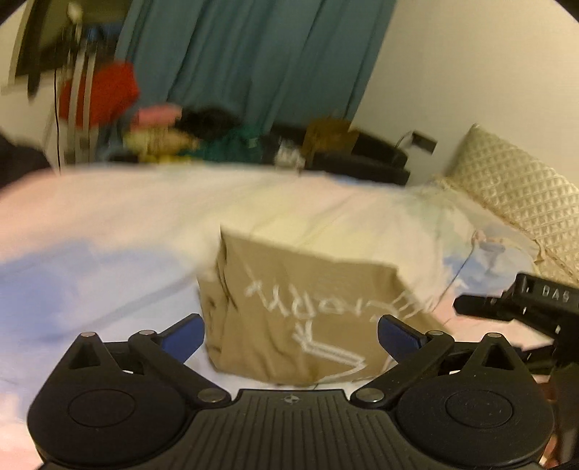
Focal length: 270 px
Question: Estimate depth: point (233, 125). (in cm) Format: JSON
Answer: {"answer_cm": 122.6}

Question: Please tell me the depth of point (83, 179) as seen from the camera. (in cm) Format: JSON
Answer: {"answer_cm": 37.7}

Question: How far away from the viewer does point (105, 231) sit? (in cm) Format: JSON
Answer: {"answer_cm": 29.7}

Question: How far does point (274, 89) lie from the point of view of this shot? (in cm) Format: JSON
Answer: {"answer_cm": 144.9}

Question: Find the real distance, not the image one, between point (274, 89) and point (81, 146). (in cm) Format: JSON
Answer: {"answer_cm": 114.2}

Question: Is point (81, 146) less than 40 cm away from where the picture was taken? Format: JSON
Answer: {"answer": false}

